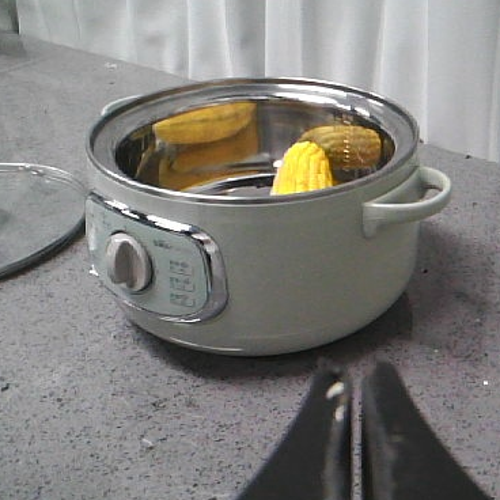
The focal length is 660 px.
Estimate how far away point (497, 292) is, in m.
0.539
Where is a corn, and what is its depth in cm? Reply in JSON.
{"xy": [306, 170], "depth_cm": 50.2}
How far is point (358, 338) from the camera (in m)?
0.484
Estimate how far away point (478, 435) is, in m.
0.407
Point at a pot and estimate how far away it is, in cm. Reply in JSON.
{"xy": [218, 265], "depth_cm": 40.1}
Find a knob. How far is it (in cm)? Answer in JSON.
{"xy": [128, 260], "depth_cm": 42.3}
